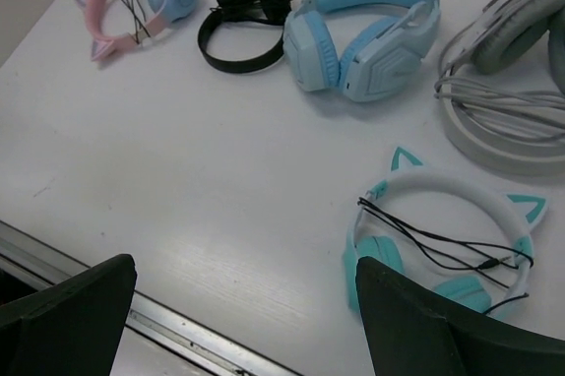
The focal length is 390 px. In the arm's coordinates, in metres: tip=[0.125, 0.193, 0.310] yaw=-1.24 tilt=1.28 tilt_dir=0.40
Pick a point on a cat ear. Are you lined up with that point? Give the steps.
Cat ear: pixel (531, 206)
Where the gripper would land if lowered vertically: (320, 340)
Error right in the picture ≈ 0.230 m
Error up in the picture ≈ 0.127 m
Picture right, in the arm's axes = (cos(yaw), sin(yaw)) = (cos(-1.24), sin(-1.24)) = (0.325, -0.946)
Picture up, in the arm's axes = (-sin(yaw), cos(yaw)) = (0.946, 0.325)
Move = error right * picture right + error up * picture up = 0.230 * (0.325, -0.946) + 0.127 * (0.946, 0.325) = (0.195, -0.176) m
Target = tip + move = (0.125, 0.193) + (0.195, -0.176) = (0.320, 0.017) m
Length of the move = sqrt(0.195^2 + (-0.176)^2) = 0.263 m
Lined up (within 0.02 m)? 0.263 >= 0.02, so no
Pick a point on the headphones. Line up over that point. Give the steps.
Headphones: pixel (382, 58)
Where the gripper would land if lowered vertically: (320, 340)
Error right in the picture ≈ 0.097 m
Error up in the picture ≈ 0.302 m
Picture right, in the arm's axes = (cos(yaw), sin(yaw)) = (cos(-1.24), sin(-1.24)) = (0.325, -0.946)
Picture up, in the arm's axes = (-sin(yaw), cos(yaw)) = (0.946, 0.325)
Move = error right * picture right + error up * picture up = 0.097 * (0.325, -0.946) + 0.302 * (0.946, 0.325) = (0.317, 0.006) m
Target = tip + move = (0.125, 0.193) + (0.317, 0.006) = (0.442, 0.199) m
Length of the move = sqrt(0.317^2 + 0.006^2) = 0.317 m
Already lined up (within 0.02 m)? 0.317 >= 0.02, so no
